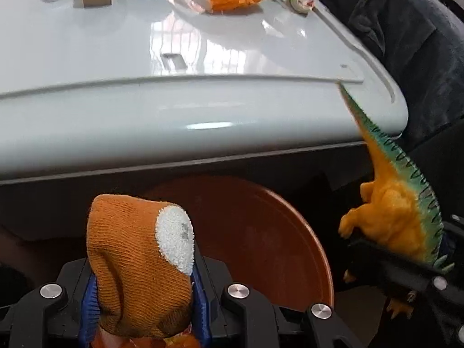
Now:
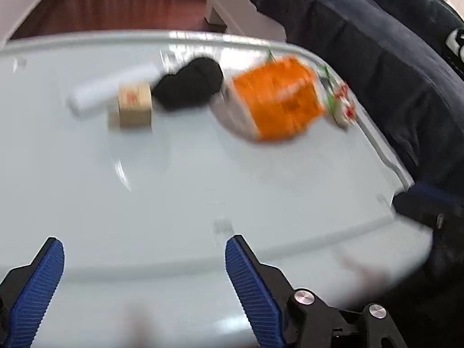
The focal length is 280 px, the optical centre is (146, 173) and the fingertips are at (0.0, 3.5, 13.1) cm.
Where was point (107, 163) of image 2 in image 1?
[69, 26]
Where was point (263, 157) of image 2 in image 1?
[216, 22]
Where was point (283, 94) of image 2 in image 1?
out of view
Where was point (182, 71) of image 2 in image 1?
out of view
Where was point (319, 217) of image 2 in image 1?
[273, 61]
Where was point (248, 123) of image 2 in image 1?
out of view
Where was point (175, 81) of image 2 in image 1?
out of view
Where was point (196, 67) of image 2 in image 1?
out of view
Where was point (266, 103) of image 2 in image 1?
out of view
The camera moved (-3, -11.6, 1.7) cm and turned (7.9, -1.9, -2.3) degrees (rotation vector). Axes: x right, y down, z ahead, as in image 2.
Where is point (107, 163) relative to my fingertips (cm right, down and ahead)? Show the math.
Same point in image 1: (69, 26)
Lens distortion: too large to triangulate
Depth by eye: about 26.8 cm
Right of the camera = (x - centre x) * depth / focal length = (107 - 146) * 26.8 / 280 = -3.7 cm
Down from the camera = (y - centre y) * depth / focal length = (163 - 173) * 26.8 / 280 = -1.0 cm
Offset = (right, down, depth) - fingertips = (-3.7, -1.0, 26.8) - (0.0, 3.5, 13.1) = (-3.7, -4.5, 13.7) cm
Would closing now pinch that exact spot? no
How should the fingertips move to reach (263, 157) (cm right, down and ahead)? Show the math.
Same point in image 1: (216, 22)
Lens distortion: too large to triangulate
Depth by eye: about 28.4 cm
Right of the camera: about 12.7 cm
Down from the camera: about -1.6 cm
Offset = (right, down, depth) - fingertips = (12.7, -1.6, 28.4) - (0.0, 3.5, 13.1) = (12.7, -5.1, 15.3) cm
Would closing now pinch that exact spot? no
